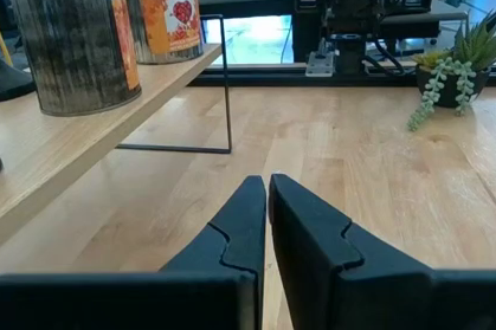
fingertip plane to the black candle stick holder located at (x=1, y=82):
21.6 centimetres.
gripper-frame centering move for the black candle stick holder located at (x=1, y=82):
20.1 centimetres left; 2.3 centimetres down.
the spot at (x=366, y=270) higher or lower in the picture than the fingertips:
Lower.
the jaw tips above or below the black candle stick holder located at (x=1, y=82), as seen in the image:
Below.
